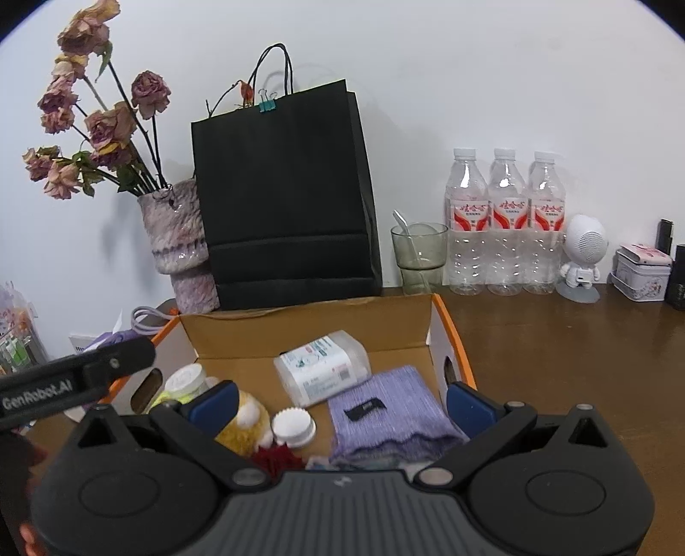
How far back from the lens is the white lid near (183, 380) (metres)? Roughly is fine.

0.24 metres

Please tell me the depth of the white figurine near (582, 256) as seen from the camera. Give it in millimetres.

384 millimetres

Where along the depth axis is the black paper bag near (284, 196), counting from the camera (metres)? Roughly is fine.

0.40 metres

